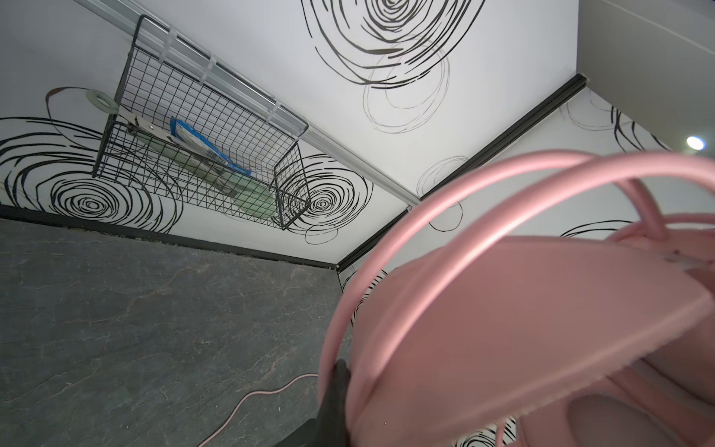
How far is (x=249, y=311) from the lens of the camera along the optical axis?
65.9 centimetres

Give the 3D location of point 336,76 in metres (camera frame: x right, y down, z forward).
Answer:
(-0.035, -0.265, 0.469)

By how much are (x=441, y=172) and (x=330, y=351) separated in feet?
2.624

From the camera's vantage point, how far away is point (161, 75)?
0.361 meters

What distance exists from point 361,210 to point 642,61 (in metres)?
0.693

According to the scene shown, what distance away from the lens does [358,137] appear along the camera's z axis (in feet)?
1.951

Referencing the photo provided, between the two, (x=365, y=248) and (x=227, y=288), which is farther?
(x=365, y=248)

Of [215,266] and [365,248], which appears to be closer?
[215,266]

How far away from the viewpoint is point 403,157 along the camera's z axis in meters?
0.695

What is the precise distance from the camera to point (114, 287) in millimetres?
485

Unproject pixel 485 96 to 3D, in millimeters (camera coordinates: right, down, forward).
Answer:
(321, -301, 614)

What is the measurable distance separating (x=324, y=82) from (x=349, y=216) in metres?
0.440

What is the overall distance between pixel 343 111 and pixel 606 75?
625mm

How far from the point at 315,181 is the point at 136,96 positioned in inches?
14.88

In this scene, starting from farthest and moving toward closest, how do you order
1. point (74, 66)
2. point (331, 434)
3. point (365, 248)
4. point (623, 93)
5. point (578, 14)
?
point (365, 248)
point (623, 93)
point (578, 14)
point (74, 66)
point (331, 434)

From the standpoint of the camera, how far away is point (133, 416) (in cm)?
41.4

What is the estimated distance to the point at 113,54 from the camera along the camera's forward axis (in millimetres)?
358

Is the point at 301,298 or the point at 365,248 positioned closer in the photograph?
the point at 301,298

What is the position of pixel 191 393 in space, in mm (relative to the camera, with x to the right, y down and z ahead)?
(-318, 302, 483)

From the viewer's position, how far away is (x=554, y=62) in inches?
23.59

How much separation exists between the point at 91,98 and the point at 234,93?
201 mm

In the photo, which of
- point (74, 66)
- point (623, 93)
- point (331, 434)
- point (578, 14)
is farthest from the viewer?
point (623, 93)

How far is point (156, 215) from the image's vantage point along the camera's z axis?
59.0 cm
